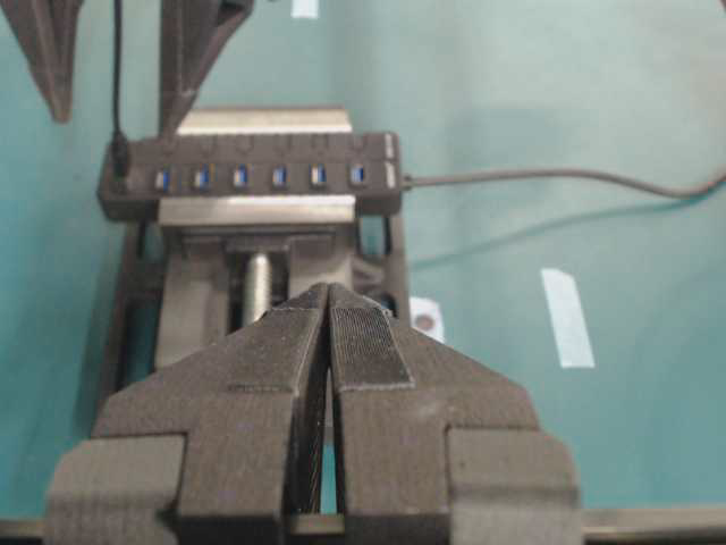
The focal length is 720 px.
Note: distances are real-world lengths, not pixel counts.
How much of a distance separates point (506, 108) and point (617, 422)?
22.5 centimetres

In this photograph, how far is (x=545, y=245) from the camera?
42.5 centimetres

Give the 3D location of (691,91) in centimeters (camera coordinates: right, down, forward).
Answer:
(23.7, -12.3, 49.9)

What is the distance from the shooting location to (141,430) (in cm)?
8.2

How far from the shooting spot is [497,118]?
1.579ft

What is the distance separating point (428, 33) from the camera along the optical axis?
52.9 cm

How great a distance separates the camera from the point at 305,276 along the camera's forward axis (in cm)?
37.4

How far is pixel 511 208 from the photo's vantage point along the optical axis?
1.443 ft

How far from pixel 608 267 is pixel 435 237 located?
101mm

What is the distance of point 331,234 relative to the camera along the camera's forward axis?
375 mm

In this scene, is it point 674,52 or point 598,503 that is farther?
point 674,52

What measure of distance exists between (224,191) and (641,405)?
0.24m

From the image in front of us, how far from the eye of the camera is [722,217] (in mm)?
438

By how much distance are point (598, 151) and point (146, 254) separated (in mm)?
290

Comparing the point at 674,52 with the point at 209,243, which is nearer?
the point at 209,243

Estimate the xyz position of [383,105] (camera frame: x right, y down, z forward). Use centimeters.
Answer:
(2.3, -11.0, 48.7)

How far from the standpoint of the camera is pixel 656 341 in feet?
1.28

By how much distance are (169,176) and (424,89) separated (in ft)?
0.66

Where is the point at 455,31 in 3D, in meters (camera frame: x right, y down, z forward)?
(0.077, -0.174, 0.530)

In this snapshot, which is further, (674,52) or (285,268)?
(674,52)

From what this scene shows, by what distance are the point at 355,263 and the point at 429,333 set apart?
56 millimetres
